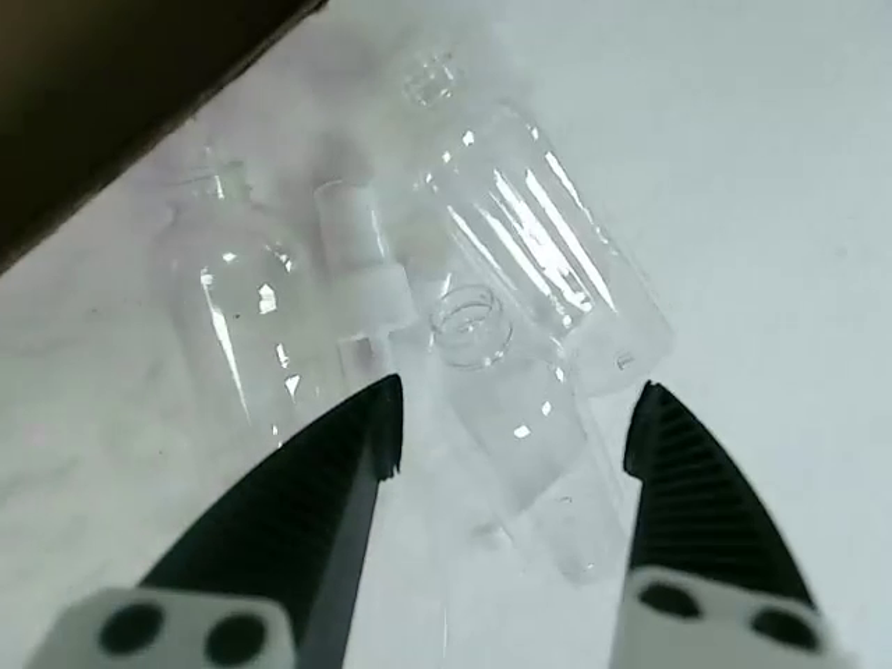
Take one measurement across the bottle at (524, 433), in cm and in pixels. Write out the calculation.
Real size: about 4.1 cm
Edges: (481, 452), (576, 411)
Apparent size = sqrt((576 - 481)^2 + (452 - 411)^2) = 103 px
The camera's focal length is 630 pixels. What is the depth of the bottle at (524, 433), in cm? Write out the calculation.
Distance = focal length * real size / apparent size = 630 * 4.1 / 103 = 25.1 cm
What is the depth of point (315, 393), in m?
0.202
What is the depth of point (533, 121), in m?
0.212
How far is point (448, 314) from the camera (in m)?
0.217
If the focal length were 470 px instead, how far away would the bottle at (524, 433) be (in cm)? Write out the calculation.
Distance = focal length * real size / apparent size = 470 * 4.1 / 103 = 18.7 cm
